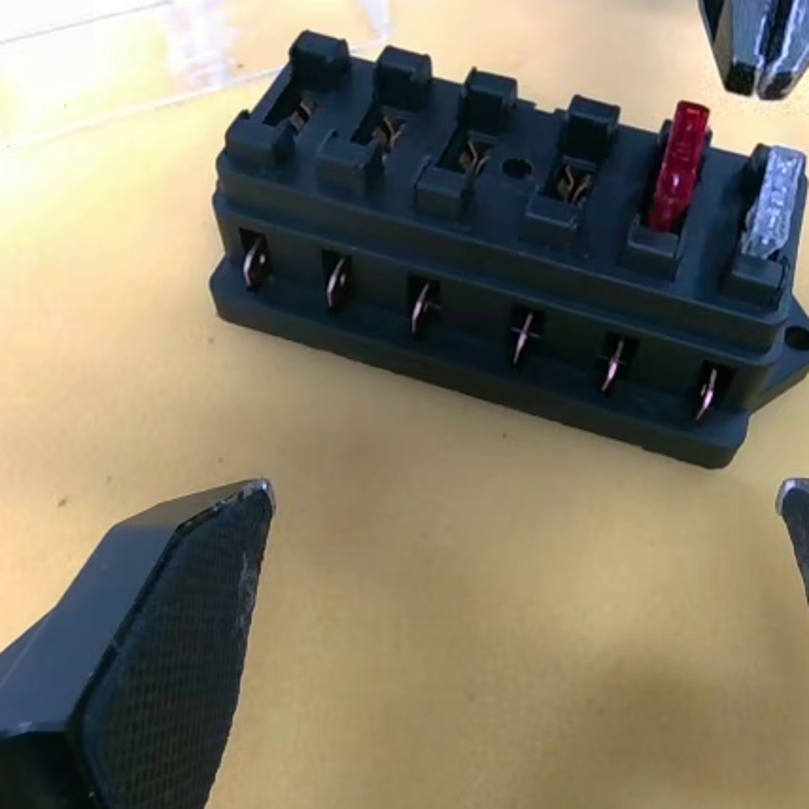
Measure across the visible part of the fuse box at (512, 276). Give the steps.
Physical span ≈ 4.9 cm
Edge pixels: (476, 396), (564, 110)
Apparent span = √((564 − 476)² + (396 − 110)²) = 299 px
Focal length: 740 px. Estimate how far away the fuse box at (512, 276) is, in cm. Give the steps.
Depth = focal length × physical span ÷ apparent span = 740 × 4.9 ÷ 299 = 12.1 cm
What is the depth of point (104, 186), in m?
0.146
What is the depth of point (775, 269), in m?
0.105
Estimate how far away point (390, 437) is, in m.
0.124
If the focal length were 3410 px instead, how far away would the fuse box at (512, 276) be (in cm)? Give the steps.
Depth = focal length × physical span ÷ apparent span = 3410 × 4.9 ÷ 299 = 55.9 cm
